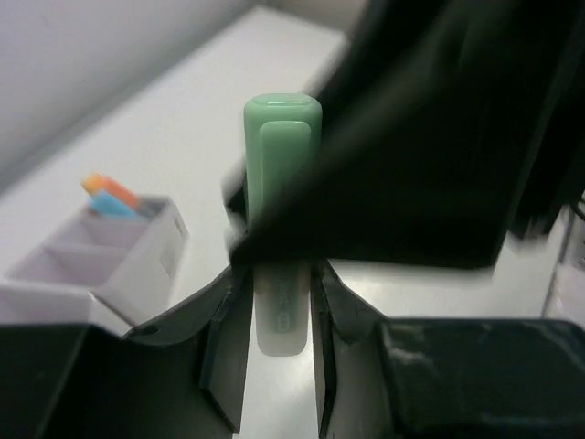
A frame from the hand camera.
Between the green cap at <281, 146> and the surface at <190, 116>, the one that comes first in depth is the green cap at <281, 146>.
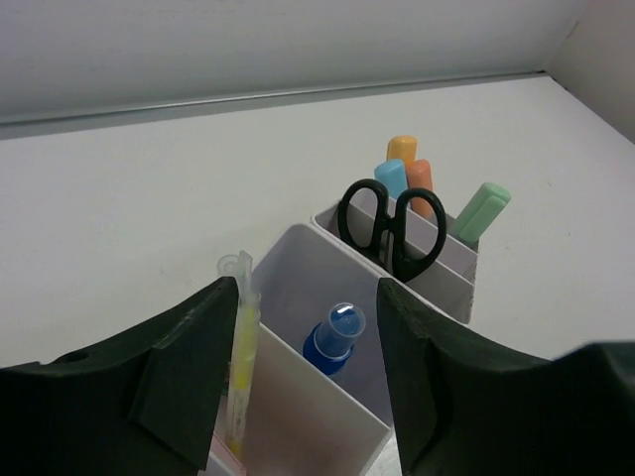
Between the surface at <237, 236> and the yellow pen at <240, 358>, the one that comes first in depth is the yellow pen at <240, 358>.
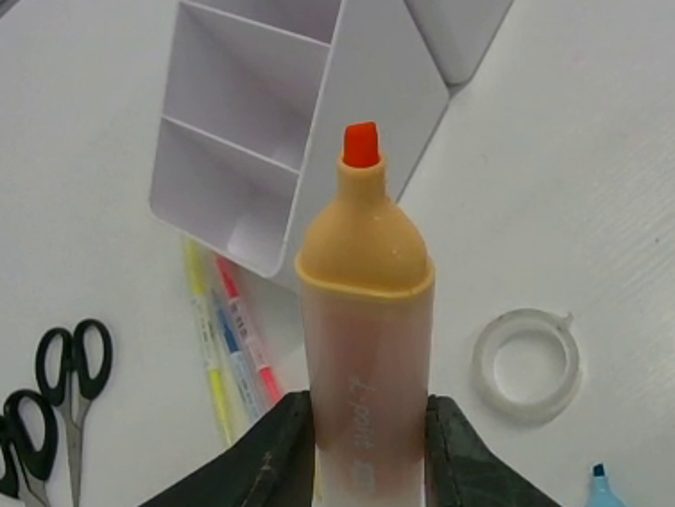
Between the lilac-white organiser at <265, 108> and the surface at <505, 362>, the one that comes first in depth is the surface at <505, 362>.
